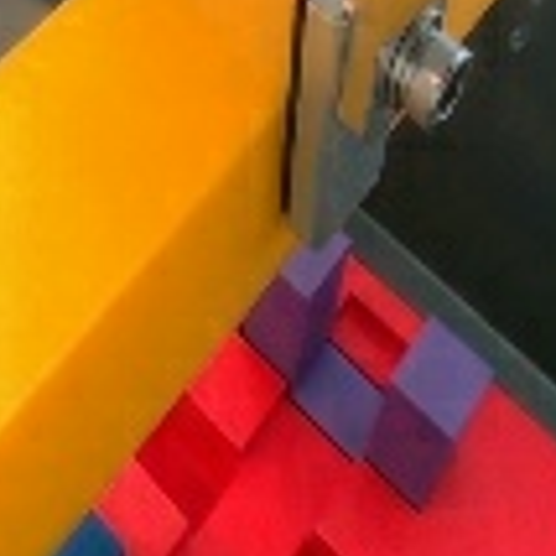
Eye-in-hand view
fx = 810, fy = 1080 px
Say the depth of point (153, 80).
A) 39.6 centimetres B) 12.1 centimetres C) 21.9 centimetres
B
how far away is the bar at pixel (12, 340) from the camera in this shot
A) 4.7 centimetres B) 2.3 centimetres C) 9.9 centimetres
C
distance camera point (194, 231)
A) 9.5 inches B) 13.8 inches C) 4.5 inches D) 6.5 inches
C
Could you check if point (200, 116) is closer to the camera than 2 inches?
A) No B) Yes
A
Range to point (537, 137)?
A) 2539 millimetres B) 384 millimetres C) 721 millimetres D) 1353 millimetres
B
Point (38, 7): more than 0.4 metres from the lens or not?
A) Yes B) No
A
